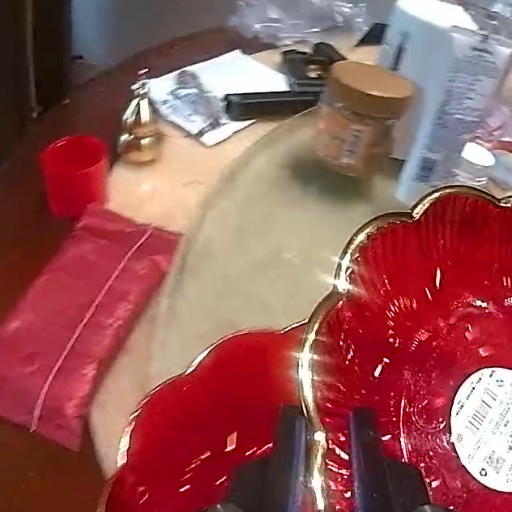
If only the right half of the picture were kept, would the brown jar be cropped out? No
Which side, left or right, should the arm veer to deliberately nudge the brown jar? Right
